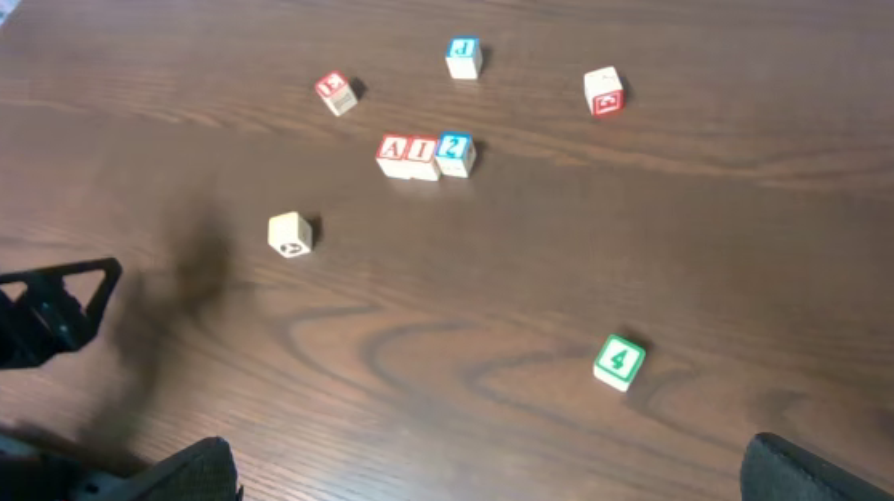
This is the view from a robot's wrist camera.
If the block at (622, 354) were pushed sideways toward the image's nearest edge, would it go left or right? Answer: right
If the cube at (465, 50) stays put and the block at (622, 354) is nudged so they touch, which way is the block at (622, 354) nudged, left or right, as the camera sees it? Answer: left
